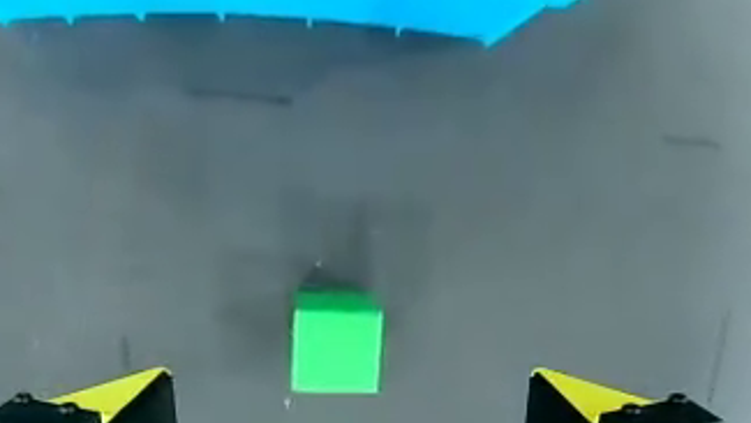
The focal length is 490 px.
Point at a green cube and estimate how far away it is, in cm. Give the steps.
Pixel: (338, 345)
Edges: (292, 340), (382, 340)
Size in pixels = 382 − 292 = 90 px
Actual size ≈ 2.9 cm
Distance from the camera = focal length × actual size ÷ size in pixels = 490 × 2.9 ÷ 90 = 15.8 cm
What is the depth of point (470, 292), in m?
0.189
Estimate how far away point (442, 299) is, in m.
0.187
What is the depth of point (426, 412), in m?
0.189
